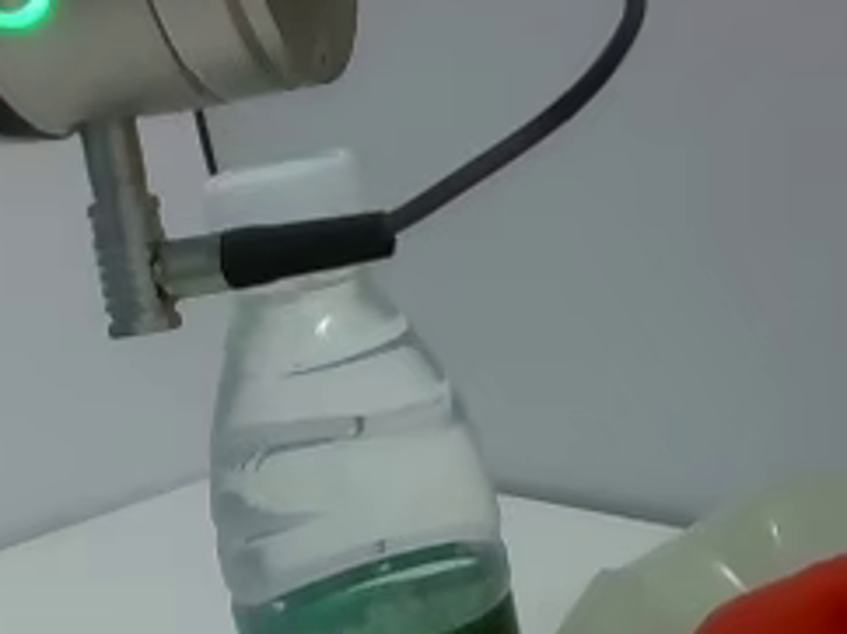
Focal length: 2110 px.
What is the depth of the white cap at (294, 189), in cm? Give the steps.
Real span ≈ 2.9 cm
Endpoints: (209, 201), (358, 181)
Apparent span = sqrt((358 - 209)^2 + (201 - 181)^2) = 150 px
Distance from the camera = focal length * real span / apparent span = 2110 * 2.9 / 150 = 40.8 cm
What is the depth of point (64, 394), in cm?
90.4
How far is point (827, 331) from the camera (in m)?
0.646
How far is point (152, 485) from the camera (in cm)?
93.2
